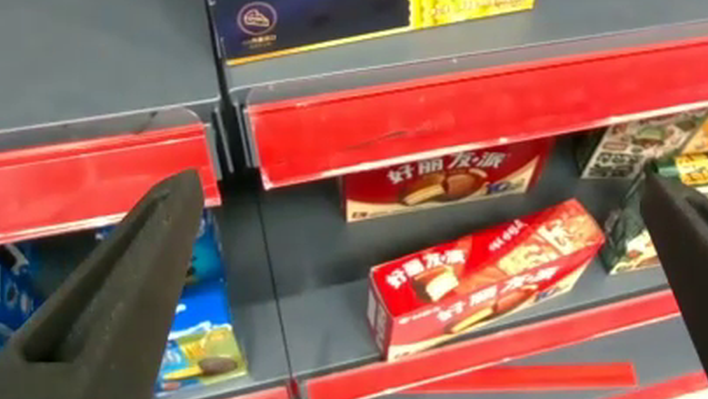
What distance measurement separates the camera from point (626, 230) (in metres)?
0.622

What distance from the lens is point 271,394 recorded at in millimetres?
604

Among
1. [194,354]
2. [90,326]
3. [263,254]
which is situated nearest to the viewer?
[90,326]

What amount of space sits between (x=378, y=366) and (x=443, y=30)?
410 mm

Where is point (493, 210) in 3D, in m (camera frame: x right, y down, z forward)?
(0.175, 0.014, 0.710)

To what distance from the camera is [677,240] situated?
0.345 ft

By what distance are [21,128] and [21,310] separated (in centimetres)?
37.8

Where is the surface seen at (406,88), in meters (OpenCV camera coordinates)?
(0.026, -0.055, 0.284)

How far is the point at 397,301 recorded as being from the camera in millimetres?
536

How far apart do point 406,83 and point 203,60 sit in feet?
0.341

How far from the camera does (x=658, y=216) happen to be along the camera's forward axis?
0.114m

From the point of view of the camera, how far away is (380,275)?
1.804ft

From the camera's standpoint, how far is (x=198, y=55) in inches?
11.69

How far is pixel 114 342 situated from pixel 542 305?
0.610 m

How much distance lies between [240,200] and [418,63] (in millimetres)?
467

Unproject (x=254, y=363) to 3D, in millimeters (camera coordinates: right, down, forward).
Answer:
(-106, 173, 606)

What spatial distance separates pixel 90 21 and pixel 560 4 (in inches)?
9.88

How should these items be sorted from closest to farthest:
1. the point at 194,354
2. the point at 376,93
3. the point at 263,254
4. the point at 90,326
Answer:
the point at 90,326 < the point at 376,93 < the point at 194,354 < the point at 263,254

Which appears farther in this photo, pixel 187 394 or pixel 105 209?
pixel 187 394

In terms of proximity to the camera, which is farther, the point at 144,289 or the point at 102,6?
the point at 102,6

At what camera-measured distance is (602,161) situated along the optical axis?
0.690m

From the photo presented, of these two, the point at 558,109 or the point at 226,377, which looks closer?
the point at 558,109

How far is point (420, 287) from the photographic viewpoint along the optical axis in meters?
0.544
